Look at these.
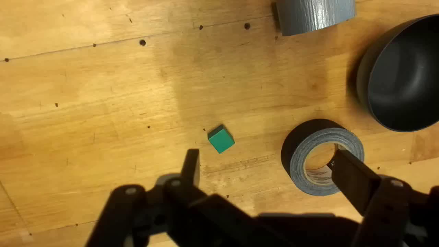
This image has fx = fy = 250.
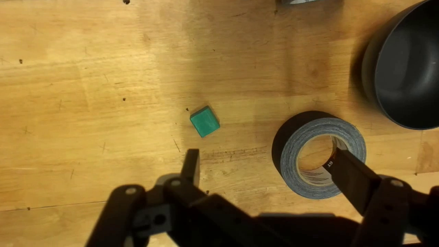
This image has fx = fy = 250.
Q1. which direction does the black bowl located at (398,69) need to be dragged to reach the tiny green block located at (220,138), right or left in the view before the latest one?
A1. Left.

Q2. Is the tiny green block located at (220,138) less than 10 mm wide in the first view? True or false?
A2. False.

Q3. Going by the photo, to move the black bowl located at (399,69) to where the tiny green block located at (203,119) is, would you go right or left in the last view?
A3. Left.

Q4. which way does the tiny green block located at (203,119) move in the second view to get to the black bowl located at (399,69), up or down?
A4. Up.

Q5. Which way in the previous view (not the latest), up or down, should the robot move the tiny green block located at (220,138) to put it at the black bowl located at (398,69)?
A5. Up.

